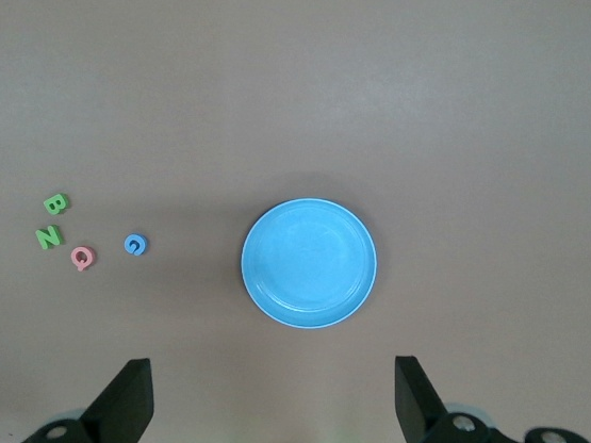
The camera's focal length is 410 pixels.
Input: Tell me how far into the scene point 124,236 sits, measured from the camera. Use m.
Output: around 0.630 m
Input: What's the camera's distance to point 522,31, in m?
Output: around 0.557 m
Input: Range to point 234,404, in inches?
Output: around 26.7 in
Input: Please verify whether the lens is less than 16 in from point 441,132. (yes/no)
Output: no
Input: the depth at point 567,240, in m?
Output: around 0.610 m
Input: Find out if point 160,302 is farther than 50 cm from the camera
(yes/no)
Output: yes
